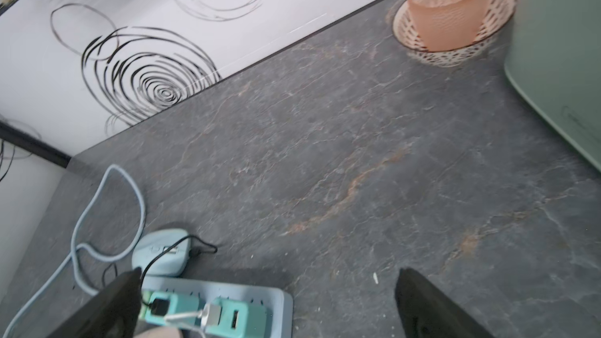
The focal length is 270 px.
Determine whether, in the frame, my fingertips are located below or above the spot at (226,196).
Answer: below
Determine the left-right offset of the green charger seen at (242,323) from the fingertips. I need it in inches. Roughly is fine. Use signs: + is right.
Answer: -1
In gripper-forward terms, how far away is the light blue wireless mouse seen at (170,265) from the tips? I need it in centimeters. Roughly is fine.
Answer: 18
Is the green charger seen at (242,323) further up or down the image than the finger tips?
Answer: down
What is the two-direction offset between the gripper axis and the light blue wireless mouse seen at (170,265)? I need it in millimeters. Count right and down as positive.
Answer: -134, 220
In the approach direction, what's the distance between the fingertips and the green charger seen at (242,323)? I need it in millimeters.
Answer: 68
